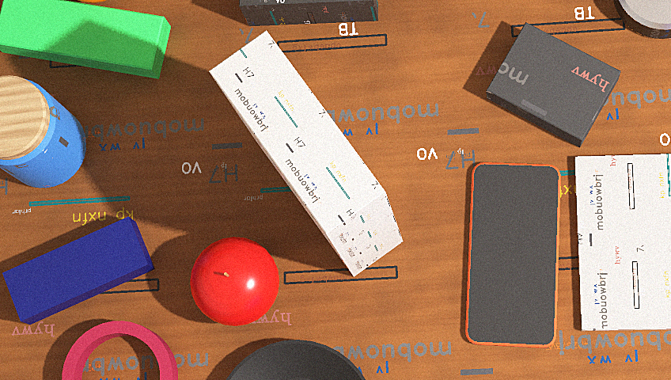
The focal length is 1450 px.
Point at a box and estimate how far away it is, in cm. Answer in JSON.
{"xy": [552, 84], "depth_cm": 125.8}
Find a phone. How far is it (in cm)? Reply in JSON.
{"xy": [513, 255], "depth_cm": 125.2}
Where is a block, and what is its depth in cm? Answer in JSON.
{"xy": [85, 36], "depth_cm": 130.9}
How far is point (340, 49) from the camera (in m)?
1.315
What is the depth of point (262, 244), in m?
1.286
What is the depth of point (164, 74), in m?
1.328
